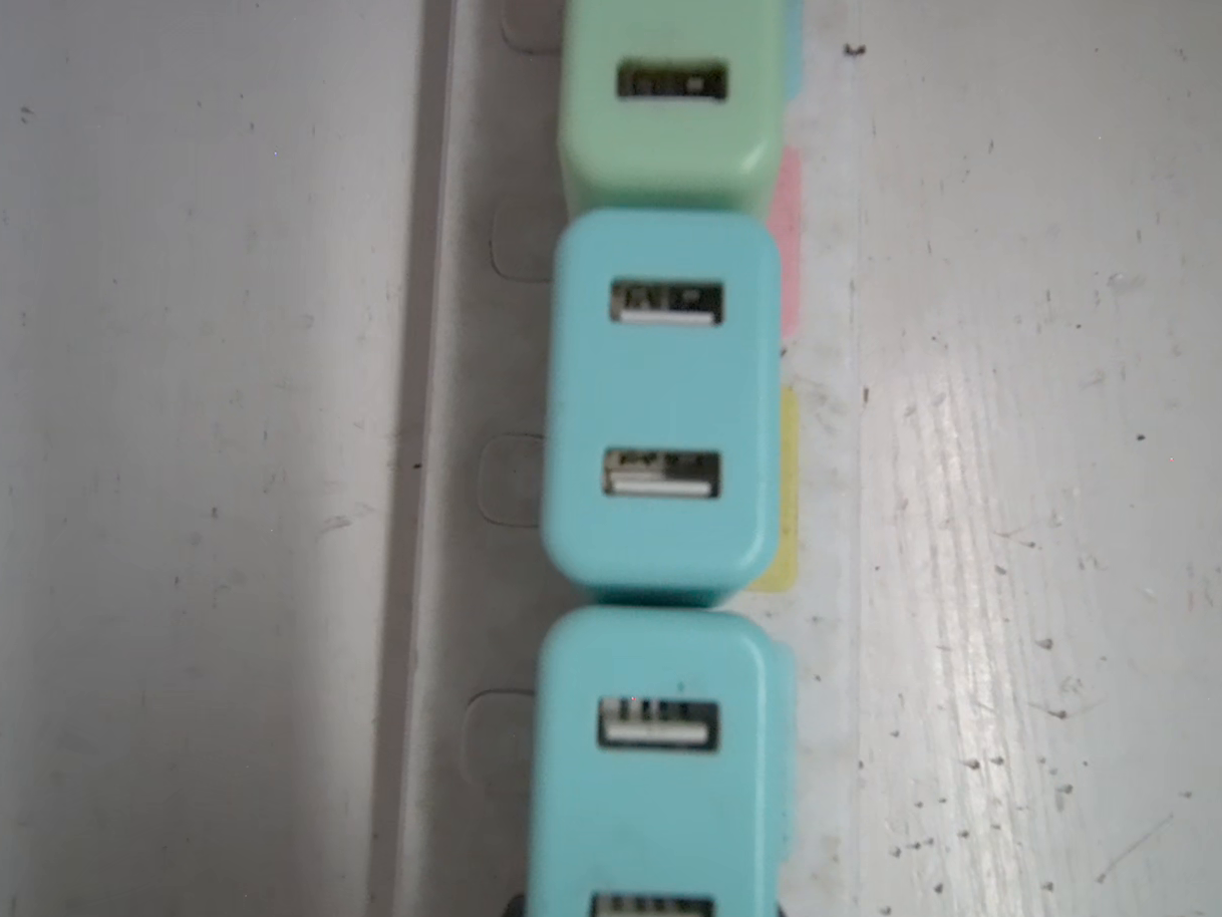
Q: is the plug at <660, 442> thinner than 38 mm across
A: yes
Q: Give me the longest visible dimension of the plug at <660, 442>. In millimetres, please.
A: 38 mm
Q: i need the depth for the plug at <660, 442>
In millimetres, please.
A: 68 mm
Q: Need depth of the mint green charger at <674, 20> from the camera. In millimetres, please.
A: 75 mm
